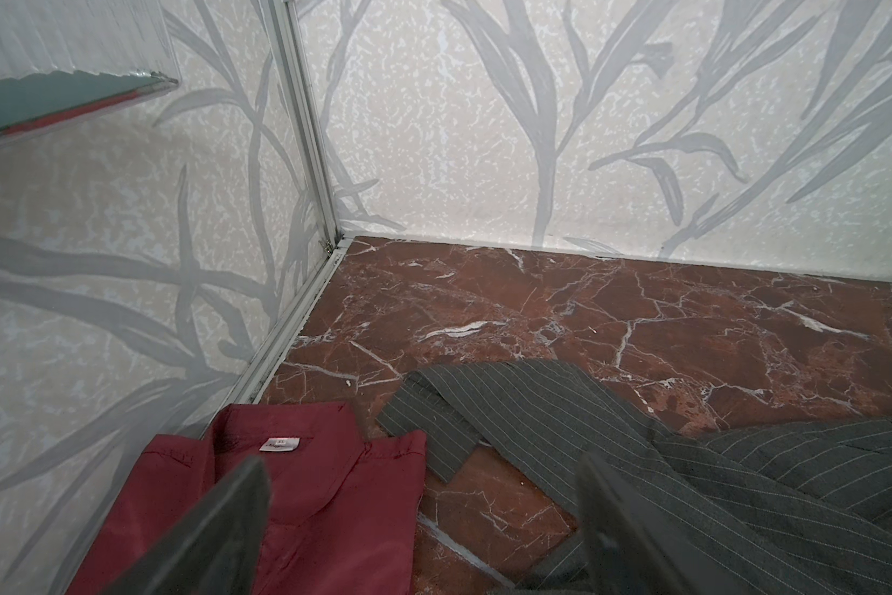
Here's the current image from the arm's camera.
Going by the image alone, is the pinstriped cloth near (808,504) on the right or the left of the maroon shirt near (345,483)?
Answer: right
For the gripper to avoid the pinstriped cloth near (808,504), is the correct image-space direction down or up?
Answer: up
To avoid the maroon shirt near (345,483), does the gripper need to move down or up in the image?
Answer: up
